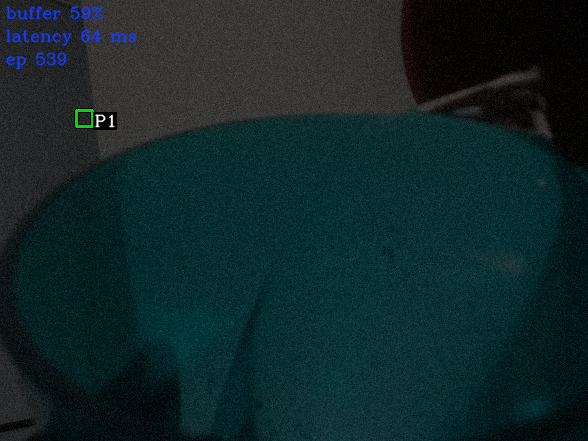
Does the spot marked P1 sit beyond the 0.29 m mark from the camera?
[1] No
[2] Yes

2

